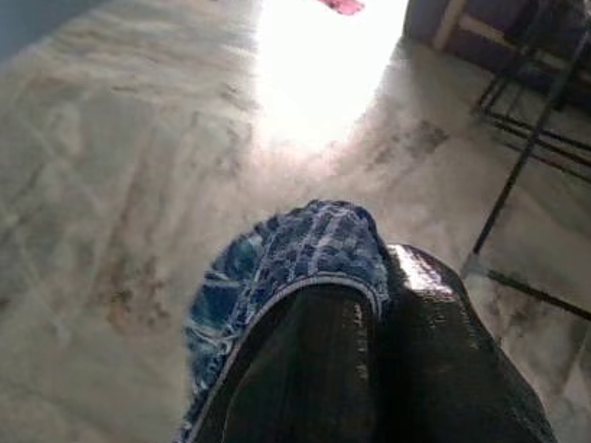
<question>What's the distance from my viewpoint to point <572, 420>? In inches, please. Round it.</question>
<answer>Its depth is about 42 inches.</answer>
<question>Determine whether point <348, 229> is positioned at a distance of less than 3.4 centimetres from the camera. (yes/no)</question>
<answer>No</answer>
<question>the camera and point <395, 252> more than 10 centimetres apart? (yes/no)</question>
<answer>No</answer>
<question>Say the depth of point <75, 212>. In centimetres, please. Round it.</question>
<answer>It's 113 centimetres away.</answer>
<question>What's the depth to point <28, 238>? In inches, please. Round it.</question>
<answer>Looks like 41 inches.</answer>
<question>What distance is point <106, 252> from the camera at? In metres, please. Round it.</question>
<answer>About 1.08 metres from the camera.</answer>
